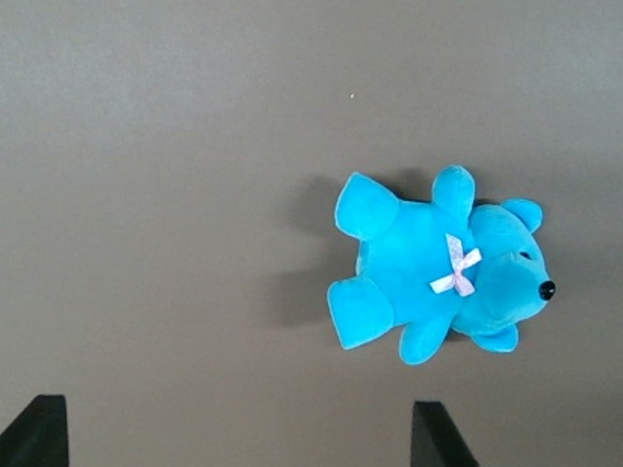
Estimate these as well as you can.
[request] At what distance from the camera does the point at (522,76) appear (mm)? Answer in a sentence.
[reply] The point at (522,76) has a depth from the camera of 526 millimeters.
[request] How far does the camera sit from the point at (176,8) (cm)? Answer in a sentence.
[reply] The distance between the lens and the point at (176,8) is 50.6 centimeters.
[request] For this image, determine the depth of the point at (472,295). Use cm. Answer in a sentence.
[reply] The camera is separated from the point at (472,295) by 52.7 centimeters.
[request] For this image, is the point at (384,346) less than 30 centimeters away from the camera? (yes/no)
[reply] no
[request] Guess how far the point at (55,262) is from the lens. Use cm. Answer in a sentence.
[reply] Relative to the camera, the point at (55,262) sits at a depth of 55.0 centimeters.
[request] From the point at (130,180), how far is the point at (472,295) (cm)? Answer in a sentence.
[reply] distance from the point at (130,180) to the point at (472,295) is roughly 32.7 centimeters
